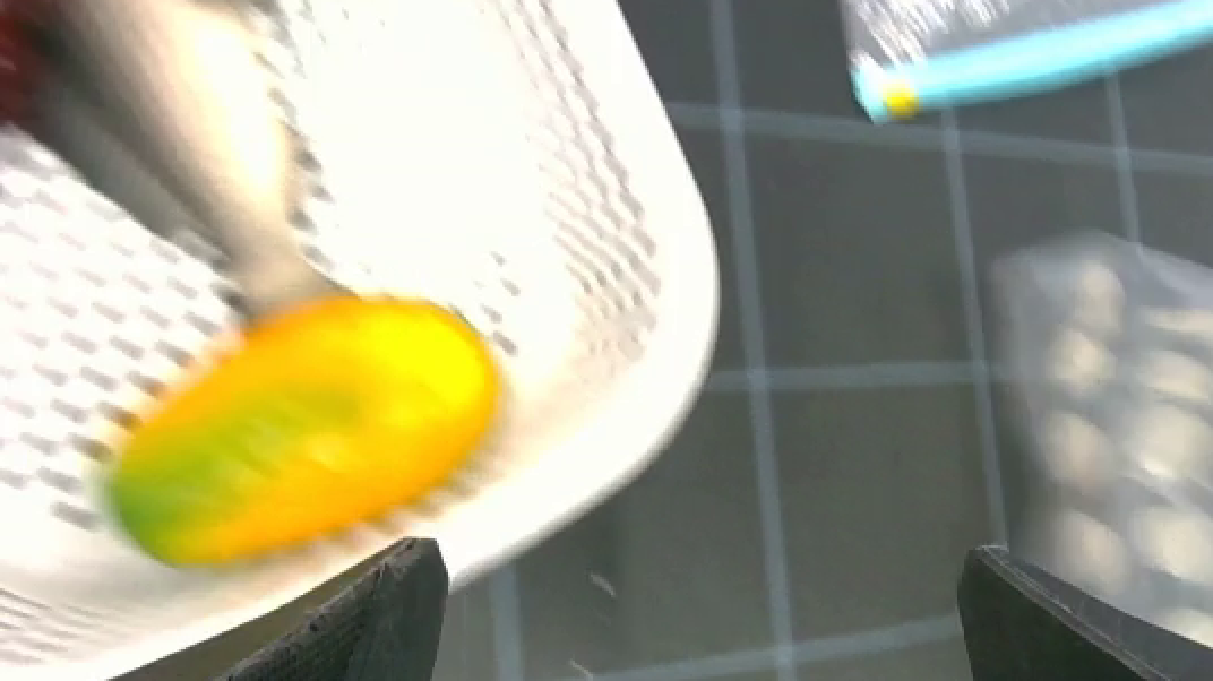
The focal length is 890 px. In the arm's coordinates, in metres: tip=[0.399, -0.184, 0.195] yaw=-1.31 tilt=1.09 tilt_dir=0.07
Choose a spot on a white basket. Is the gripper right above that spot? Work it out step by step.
White basket: pixel (501, 177)
Going straight down, the gripper lands at: (528, 591)
Offset right in the image ≈ -0.019 m
Offset up in the image ≈ 0.146 m
Image right, in the arm's axes = (cos(yaw), sin(yaw)) = (cos(-1.31), sin(-1.31)) = (0.258, -0.966)
Image up, in the arm's axes = (-sin(yaw), cos(yaw)) = (0.966, 0.258)
Move = offset right × image right + offset up × image up = -0.019 × (0.258, -0.966) + 0.146 × (0.966, 0.258) = (0.136, 0.056) m
Goal = tip + move = (0.399, -0.184) + (0.136, 0.056) = (0.535, -0.128) m
Length of the move = √(0.136² + 0.056²) = 0.147 m
Lined up (within 0.02 m)? 0.147 ≥ 0.02, so no
